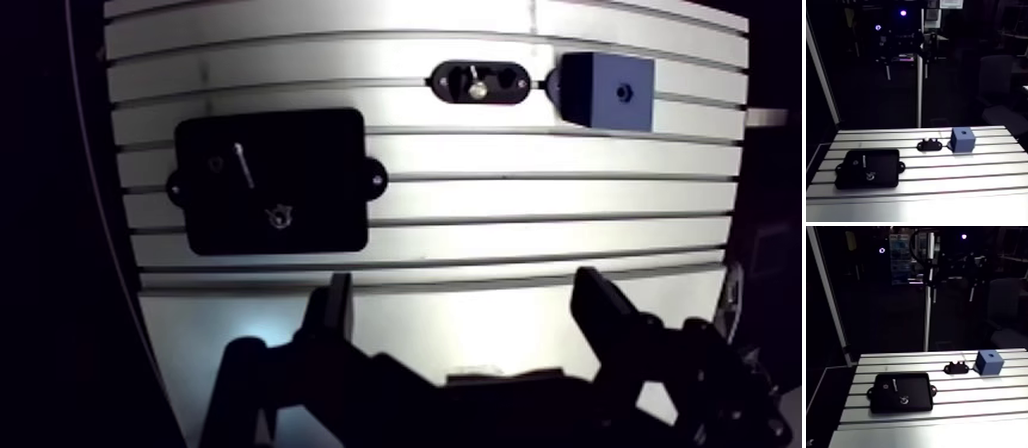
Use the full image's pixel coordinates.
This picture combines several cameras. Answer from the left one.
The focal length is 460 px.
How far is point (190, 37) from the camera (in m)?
0.420
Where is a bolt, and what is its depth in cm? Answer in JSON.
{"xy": [476, 85], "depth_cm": 43.5}
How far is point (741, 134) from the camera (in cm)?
47.0
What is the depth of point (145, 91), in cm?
43.6
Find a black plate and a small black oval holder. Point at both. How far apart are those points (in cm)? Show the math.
Black plate: at (270, 182), depth ≈ 46.7 cm
Small black oval holder: at (448, 85), depth ≈ 43.7 cm
Difference in the image plane ≈ 20.5 cm
Depth difference = 46.7 − 43.7 = 3.0 cm
Straight-line distance = √(difference in the image plane² + depth difference²) = √(20.5² + 3.0²) = 20.7 cm
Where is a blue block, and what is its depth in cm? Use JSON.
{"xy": [598, 102], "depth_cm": 39.0}
